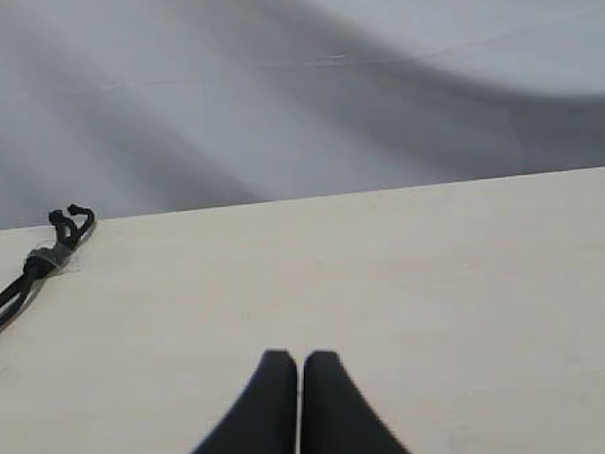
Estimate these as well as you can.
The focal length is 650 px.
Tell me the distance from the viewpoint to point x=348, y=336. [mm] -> Its depth is about 477 mm.
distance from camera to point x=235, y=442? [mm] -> 84 mm.
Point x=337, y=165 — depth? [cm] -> Its depth is about 101.1 cm.
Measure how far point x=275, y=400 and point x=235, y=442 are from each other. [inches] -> Approximately 0.5 in.
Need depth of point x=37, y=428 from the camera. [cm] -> Depth: 43.2 cm.
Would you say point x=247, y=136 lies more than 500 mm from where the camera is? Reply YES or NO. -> YES
